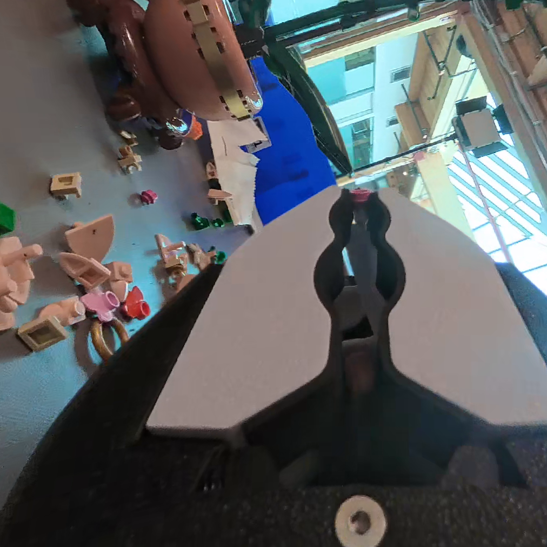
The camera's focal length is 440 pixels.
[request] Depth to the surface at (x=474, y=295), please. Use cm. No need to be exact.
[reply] Around 8 centimeters
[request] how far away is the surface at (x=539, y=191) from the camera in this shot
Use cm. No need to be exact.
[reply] Around 396 centimeters
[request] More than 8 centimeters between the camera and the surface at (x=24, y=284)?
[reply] Yes
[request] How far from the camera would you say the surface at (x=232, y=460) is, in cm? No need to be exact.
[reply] Around 7 centimeters
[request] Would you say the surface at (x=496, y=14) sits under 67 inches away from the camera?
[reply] No
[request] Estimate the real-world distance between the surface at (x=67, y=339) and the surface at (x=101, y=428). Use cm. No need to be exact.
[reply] Around 9 centimeters
